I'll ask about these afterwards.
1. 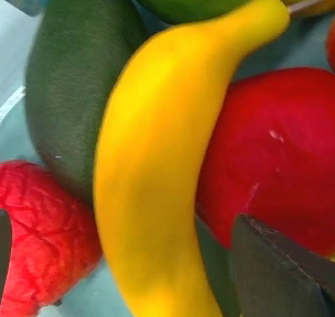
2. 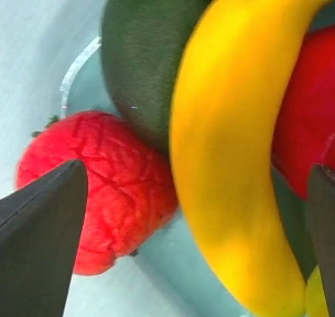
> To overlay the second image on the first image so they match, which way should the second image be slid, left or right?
left
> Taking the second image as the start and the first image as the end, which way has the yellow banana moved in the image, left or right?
left
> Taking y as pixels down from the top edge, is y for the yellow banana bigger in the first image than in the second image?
yes
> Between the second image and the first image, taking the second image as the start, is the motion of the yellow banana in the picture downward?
yes
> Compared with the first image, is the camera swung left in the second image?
yes
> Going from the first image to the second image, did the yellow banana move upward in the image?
yes
